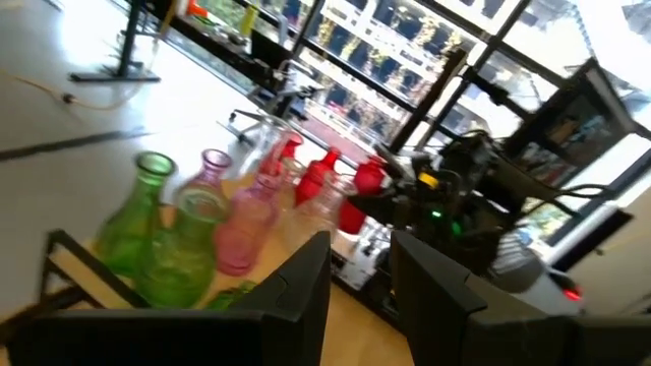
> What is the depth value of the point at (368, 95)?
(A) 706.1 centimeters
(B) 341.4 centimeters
B
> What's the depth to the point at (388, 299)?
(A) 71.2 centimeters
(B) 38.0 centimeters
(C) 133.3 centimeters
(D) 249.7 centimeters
A
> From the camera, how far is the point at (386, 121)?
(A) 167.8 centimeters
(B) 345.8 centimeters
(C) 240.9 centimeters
B
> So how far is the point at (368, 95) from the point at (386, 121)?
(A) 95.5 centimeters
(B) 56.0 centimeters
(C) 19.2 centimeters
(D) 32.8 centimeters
D
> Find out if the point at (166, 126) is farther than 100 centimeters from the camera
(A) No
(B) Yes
B
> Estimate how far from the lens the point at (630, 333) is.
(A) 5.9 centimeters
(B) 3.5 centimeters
B
